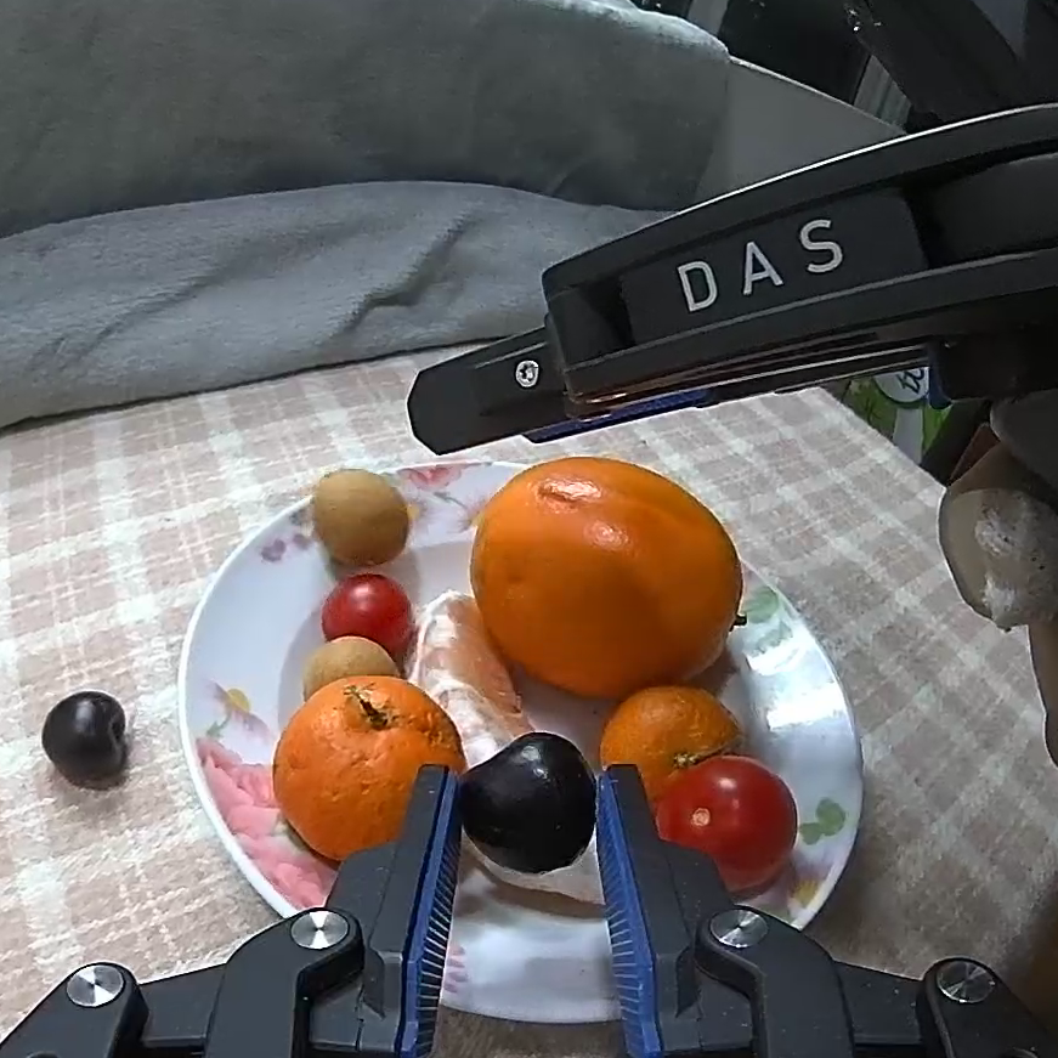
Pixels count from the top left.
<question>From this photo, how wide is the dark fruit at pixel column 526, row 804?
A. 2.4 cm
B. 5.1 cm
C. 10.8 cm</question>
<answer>A</answer>
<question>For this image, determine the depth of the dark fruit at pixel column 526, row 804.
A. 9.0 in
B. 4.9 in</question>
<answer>B</answer>
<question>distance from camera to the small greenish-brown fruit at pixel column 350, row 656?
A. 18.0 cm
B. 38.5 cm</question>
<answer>A</answer>
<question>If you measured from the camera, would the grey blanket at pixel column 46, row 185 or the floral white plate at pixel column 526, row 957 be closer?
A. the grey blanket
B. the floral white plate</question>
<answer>B</answer>
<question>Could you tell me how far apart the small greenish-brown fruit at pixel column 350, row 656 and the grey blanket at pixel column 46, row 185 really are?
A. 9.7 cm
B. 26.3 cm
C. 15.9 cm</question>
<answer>B</answer>
